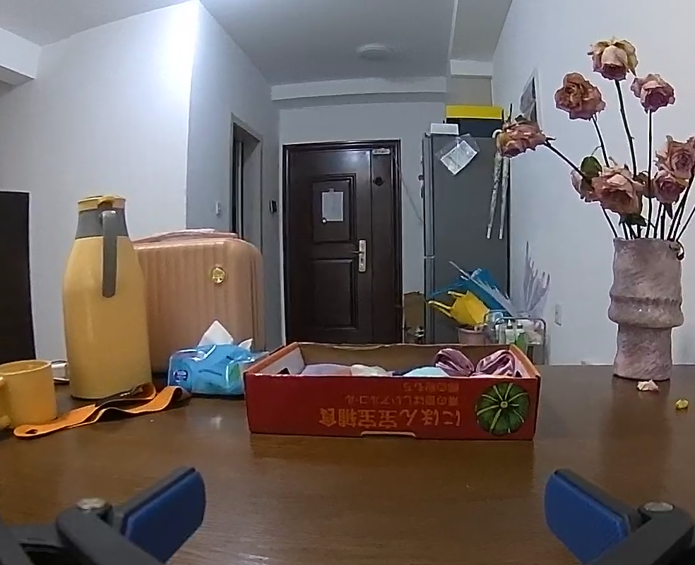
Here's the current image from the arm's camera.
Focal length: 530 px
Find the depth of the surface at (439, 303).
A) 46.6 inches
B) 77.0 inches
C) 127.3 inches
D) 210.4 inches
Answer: C)
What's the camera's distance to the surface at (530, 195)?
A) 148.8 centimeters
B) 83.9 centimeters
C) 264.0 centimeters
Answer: C)
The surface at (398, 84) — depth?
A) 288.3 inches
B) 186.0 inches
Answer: B)
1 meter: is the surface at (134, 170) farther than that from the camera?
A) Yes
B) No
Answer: A)
